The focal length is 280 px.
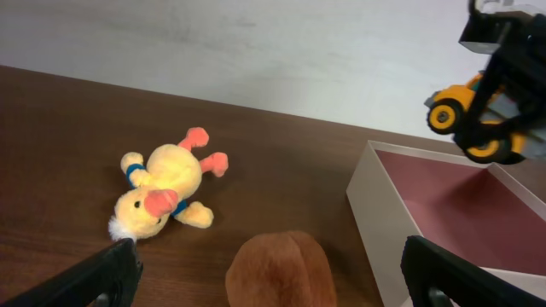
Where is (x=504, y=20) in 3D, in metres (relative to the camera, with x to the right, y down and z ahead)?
(0.197, -0.114, 0.235)

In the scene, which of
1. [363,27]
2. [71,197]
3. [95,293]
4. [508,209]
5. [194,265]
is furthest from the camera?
[363,27]

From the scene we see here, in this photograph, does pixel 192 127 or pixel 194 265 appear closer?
pixel 194 265

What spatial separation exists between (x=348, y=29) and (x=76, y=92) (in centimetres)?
54.0

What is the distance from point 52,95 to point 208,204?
0.392 metres

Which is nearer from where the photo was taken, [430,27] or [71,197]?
[71,197]

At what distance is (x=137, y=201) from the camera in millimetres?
265

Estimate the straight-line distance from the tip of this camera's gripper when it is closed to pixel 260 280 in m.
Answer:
0.113

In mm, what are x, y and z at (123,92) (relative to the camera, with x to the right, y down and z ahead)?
(-307, -126, 559)

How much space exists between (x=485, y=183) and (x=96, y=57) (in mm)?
726

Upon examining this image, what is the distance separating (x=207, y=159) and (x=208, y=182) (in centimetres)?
4.6

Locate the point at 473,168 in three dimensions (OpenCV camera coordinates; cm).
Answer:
(28.4, 2.0, 38.9)

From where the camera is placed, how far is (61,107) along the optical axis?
465 mm

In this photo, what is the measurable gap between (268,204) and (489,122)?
0.819 feet

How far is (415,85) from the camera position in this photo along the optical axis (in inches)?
23.89

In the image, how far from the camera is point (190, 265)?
10.55 inches

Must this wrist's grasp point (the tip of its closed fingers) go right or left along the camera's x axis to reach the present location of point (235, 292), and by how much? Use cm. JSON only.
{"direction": "left", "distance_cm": 2.8}

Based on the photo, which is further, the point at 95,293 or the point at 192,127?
the point at 192,127

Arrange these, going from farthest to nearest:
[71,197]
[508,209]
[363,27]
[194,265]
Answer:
[363,27] > [508,209] > [71,197] > [194,265]

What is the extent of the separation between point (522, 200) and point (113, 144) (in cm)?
55.7

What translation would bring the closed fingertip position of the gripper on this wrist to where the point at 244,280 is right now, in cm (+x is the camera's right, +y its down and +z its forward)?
(-2.1, 5.9, 10.8)

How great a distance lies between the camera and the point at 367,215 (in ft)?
1.112

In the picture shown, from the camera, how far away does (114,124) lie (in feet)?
1.492

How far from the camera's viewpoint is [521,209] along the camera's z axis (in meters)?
0.342

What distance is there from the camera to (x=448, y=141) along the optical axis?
2.253ft

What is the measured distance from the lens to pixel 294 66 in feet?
1.898

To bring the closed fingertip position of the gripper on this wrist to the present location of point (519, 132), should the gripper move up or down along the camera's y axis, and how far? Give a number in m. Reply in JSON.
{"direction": "up", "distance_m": 0.051}
